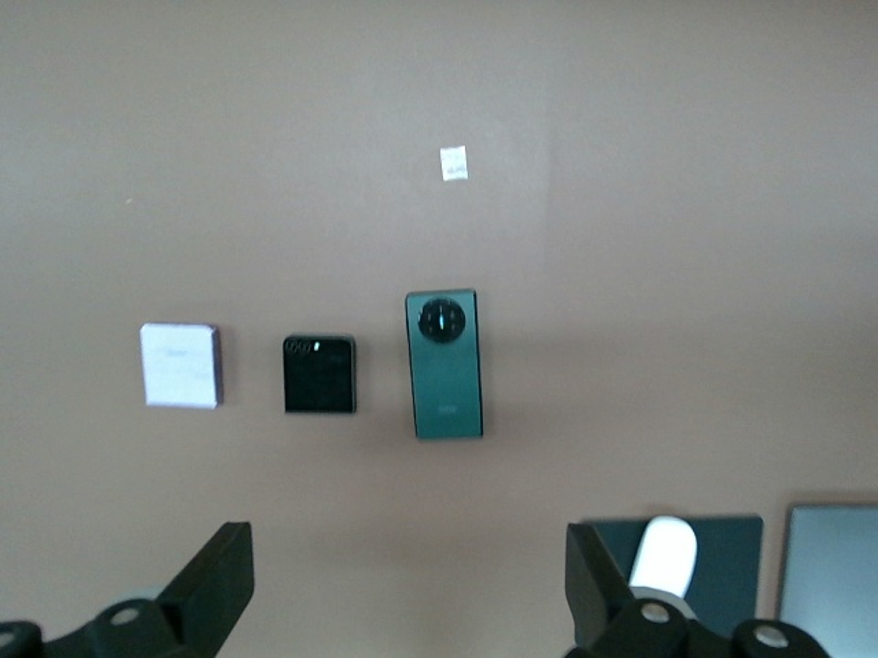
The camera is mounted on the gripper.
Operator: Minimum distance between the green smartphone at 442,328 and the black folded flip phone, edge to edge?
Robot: Approximately 5 centimeters
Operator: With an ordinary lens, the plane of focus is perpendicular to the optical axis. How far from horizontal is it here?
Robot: Approximately 10°
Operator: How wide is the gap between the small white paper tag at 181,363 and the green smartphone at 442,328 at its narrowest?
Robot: Approximately 19 centimeters
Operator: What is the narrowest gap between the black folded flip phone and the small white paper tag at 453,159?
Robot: Approximately 18 centimeters
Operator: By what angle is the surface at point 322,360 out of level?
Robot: Approximately 1°
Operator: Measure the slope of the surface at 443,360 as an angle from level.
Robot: Approximately 5°
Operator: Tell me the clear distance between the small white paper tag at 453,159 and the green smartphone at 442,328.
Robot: Approximately 11 centimeters
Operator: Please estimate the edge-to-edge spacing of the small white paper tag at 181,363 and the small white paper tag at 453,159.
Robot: Approximately 27 centimeters
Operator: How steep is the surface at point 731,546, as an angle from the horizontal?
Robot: Approximately 0°
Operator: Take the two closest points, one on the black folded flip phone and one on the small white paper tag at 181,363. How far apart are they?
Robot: Approximately 6 centimeters
